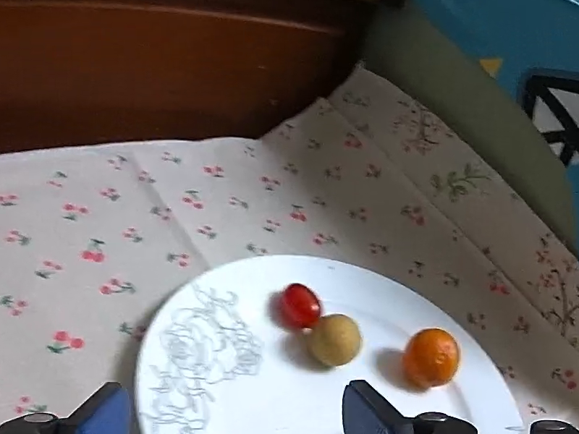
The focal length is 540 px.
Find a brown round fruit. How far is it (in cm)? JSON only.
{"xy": [336, 339], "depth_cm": 26.8}
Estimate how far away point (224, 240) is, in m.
0.338
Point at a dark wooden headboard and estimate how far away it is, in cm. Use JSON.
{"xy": [64, 53], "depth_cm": 33.7}
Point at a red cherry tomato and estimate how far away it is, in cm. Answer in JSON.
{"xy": [301, 304], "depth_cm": 28.6}
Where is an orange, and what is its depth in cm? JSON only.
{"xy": [432, 357], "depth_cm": 26.5}
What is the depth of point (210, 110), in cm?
41.9
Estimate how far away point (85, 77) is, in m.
0.357
